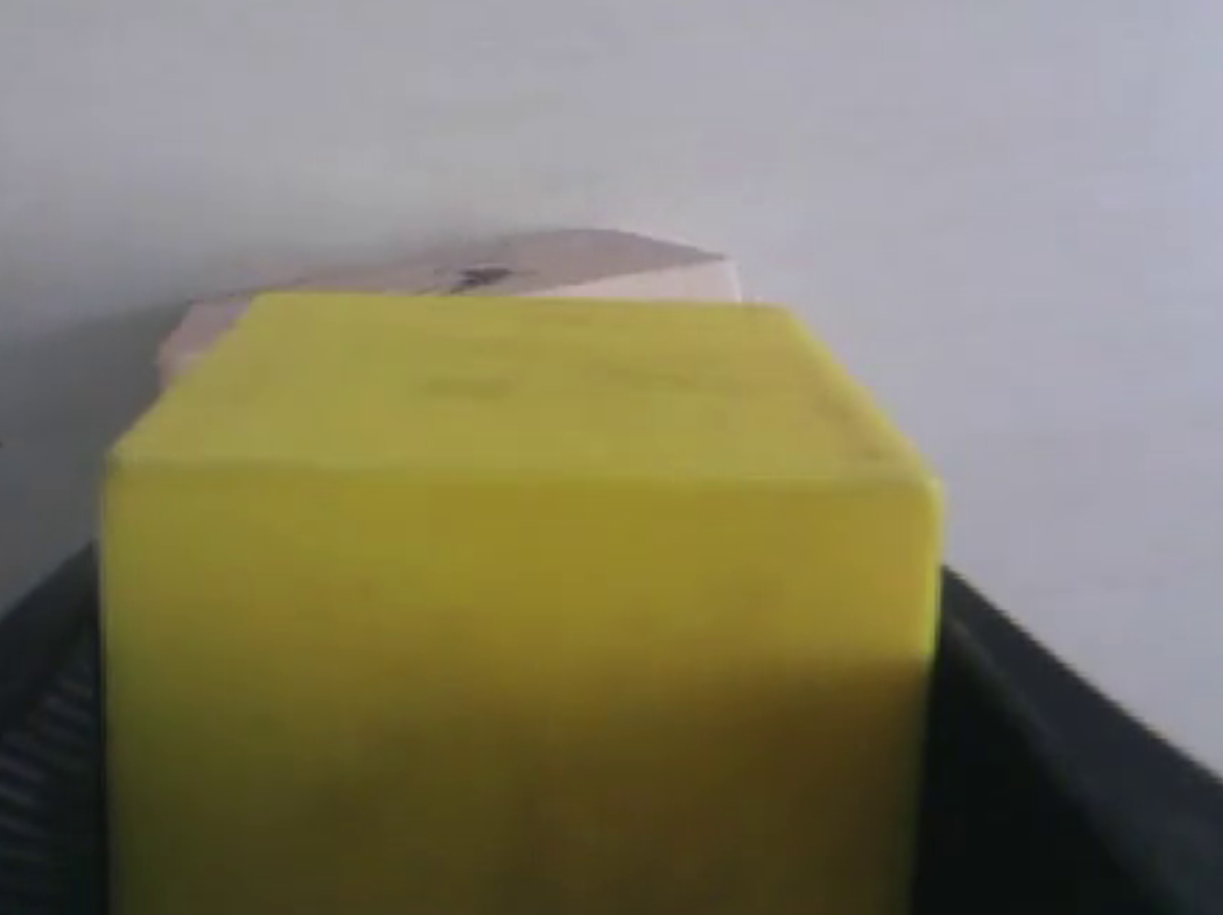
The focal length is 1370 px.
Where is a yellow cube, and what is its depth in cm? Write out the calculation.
Location: (521, 608)
Opposite edges: (107, 653), (930, 653)
Size in the image = 930 - 107 = 823 px
True size: about 5.7 cm
Distance = focal length * true size / size in the image = 1370 * 5.7 / 823 = 9.5 cm
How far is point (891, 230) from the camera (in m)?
0.27
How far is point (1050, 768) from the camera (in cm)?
8.3
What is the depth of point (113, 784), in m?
0.10
